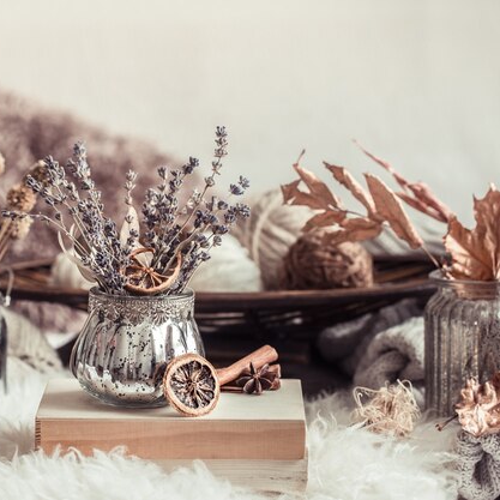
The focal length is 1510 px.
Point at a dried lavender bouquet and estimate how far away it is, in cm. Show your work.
Location: (143, 233)
Opposite edges: (4, 216), (246, 216)
Apparent span = 246 - 4 = 242 px
Physical span ~ 18.6 cm
Depth = focal length * physical span / apparent span = 1510 * 18.6 / 242 = 116.1 cm
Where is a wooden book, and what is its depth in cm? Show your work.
Location: (180, 439)
Opposite edges: (36, 417), (305, 444)
Apparent span = sqrt((305 - 36)**2 + (444 - 417)**2) = 270 px
Physical span ~ 20.1 cm
Depth = focal length * physical span / apparent span = 1510 * 20.1 / 270 = 112.4 cm
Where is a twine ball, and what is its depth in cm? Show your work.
Location: (270, 233)
Opposite edges: (265, 288), (275, 190)
Apparent span = sqrt((275 - 265)**2 + (288 - 190)**2) = 99 px
Physical span ~ 10.6 cm
Depth = focal length * physical span / apparent span = 1510 * 10.6 / 99 = 161.7 cm
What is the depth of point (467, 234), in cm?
128.0
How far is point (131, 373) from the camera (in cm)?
114.1
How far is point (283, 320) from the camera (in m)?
1.490
